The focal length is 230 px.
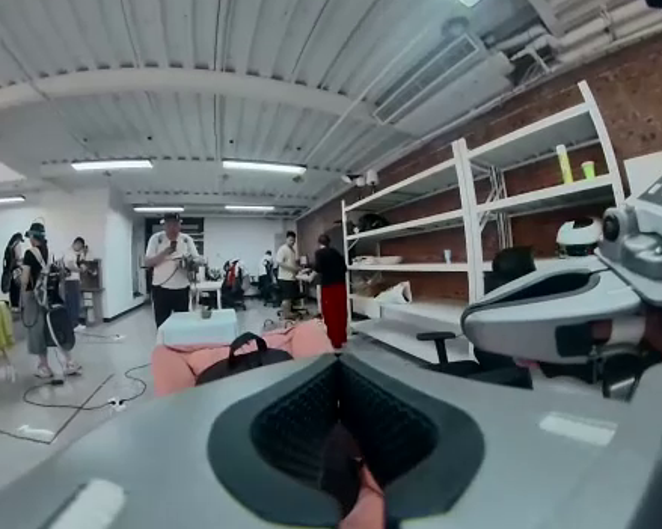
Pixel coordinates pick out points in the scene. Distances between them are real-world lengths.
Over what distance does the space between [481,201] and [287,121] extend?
2.482 m

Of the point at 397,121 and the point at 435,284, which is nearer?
the point at 397,121

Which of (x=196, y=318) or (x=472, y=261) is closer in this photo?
(x=472, y=261)

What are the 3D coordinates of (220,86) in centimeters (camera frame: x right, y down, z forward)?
(-101.8, -160.2, 160.2)

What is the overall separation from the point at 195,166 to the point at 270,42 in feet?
9.313

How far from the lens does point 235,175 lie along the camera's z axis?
4.115 m

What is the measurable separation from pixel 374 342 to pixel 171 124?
392.3cm

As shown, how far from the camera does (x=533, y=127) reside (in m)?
0.982

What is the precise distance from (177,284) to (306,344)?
1.977 metres

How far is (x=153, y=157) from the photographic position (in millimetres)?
2944

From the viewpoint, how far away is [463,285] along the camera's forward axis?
7.544ft

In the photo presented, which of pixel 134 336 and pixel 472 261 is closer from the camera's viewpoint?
pixel 472 261

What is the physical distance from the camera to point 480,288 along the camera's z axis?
151.2 centimetres

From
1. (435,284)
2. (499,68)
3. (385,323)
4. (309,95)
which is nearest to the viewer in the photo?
(499,68)

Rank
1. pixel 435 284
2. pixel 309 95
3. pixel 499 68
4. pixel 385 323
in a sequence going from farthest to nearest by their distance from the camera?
pixel 385 323 > pixel 435 284 > pixel 309 95 > pixel 499 68

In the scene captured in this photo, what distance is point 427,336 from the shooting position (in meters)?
1.322

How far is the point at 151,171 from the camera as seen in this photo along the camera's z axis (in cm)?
334.7

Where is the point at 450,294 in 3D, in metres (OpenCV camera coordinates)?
(1.372, 0.367, 2.470)

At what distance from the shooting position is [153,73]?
1.312 meters

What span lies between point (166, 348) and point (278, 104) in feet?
8.635

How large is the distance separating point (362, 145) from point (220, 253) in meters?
4.197

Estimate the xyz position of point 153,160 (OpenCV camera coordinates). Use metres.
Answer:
(-2.979, -1.669, 2.996)

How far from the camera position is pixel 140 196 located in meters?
4.337
